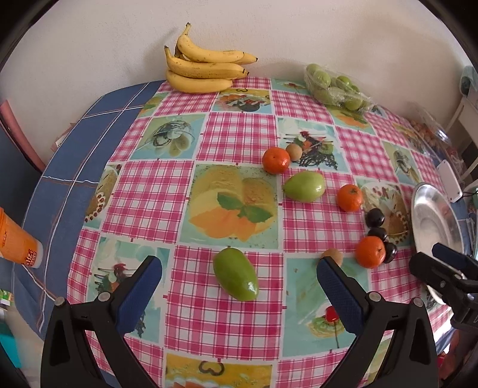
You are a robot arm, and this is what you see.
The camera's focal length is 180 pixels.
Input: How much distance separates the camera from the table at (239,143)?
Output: around 279 millimeters
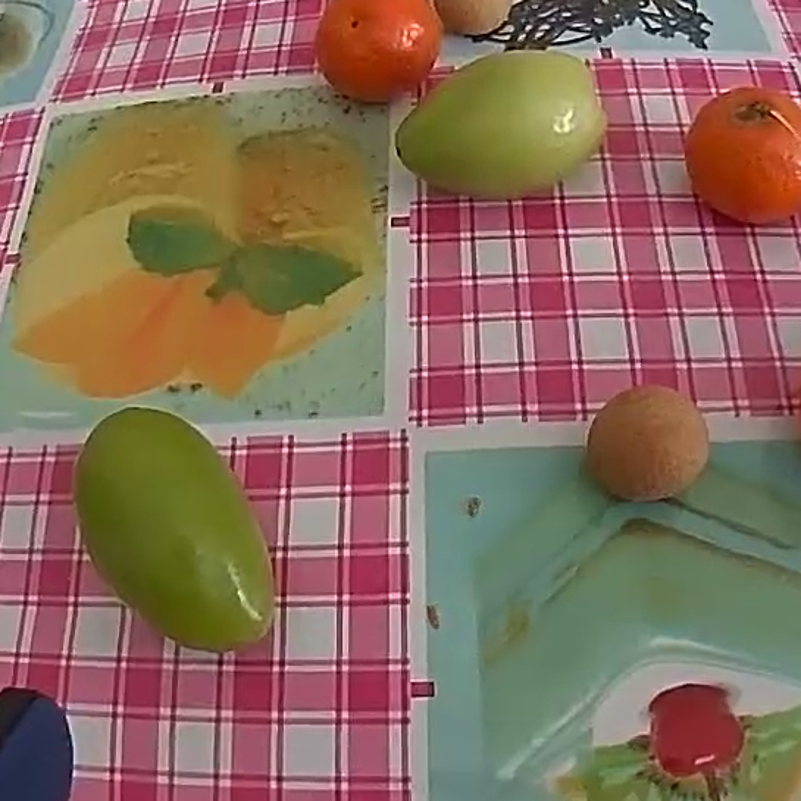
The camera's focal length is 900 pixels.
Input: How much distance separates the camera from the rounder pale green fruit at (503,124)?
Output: around 215 millimeters
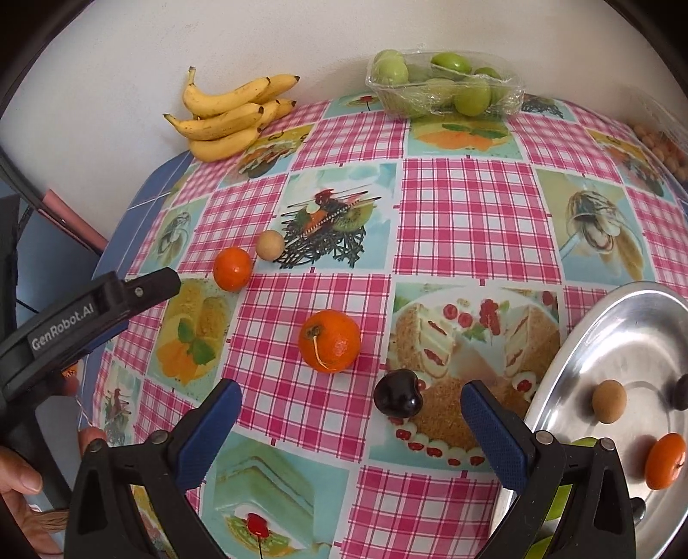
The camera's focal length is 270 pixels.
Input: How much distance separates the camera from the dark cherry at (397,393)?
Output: around 130 millimeters
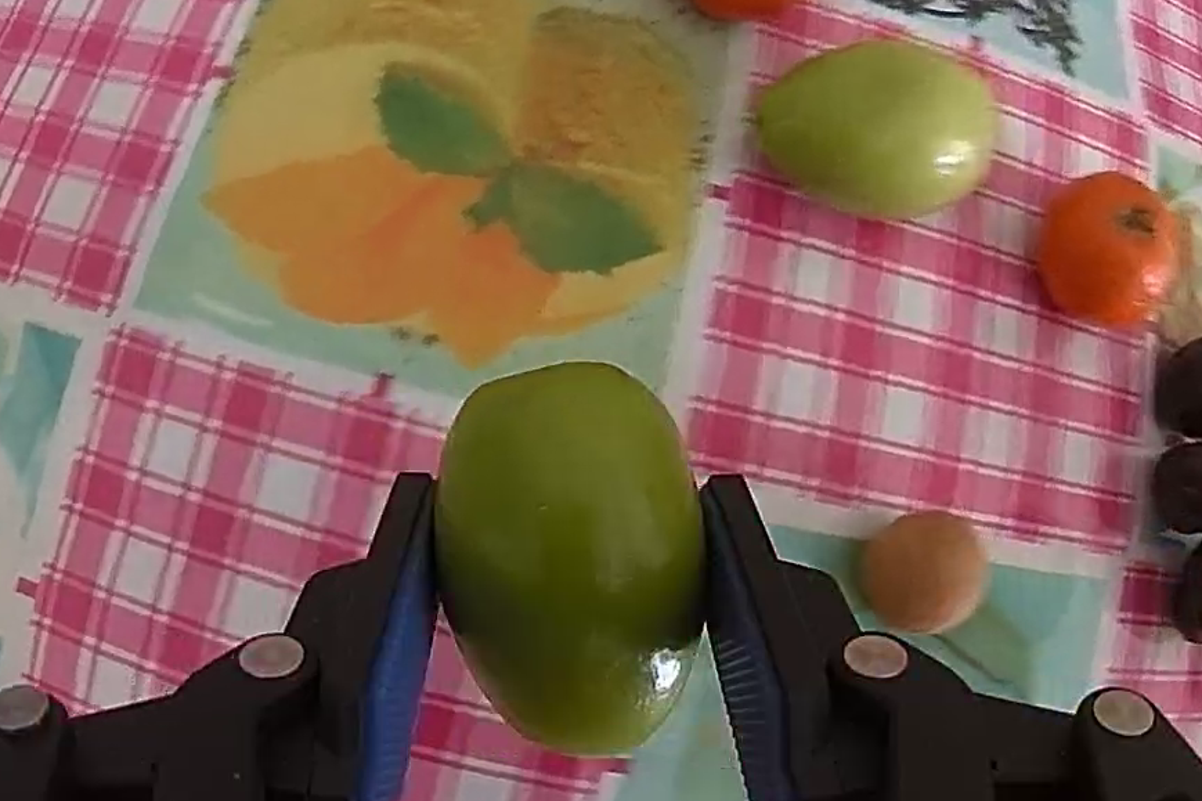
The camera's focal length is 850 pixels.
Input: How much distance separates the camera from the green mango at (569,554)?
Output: around 96 millimeters
